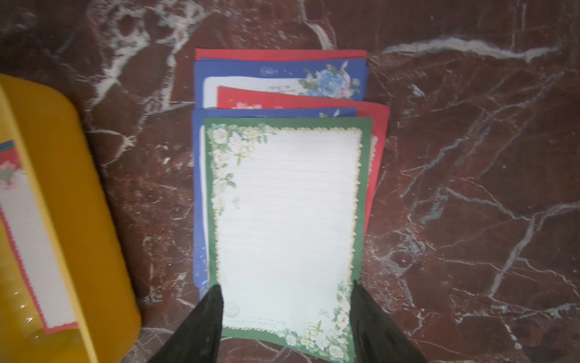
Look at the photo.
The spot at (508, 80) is 0mm above the work surface.
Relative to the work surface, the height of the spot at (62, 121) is 30mm.
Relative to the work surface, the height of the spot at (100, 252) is 35mm.
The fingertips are 126mm off the work surface.
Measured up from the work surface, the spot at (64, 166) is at 44mm.
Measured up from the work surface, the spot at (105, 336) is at 58mm.
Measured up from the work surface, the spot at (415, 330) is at 0mm.
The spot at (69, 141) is 31mm above the work surface.
